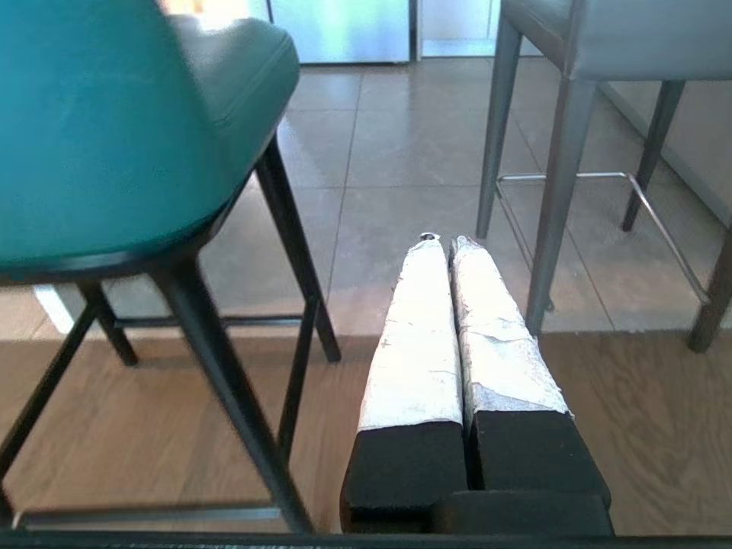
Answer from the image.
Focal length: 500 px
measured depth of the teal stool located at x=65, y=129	0.3 metres
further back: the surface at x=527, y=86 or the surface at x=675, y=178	the surface at x=527, y=86
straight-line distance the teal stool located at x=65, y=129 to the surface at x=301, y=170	1.3 metres
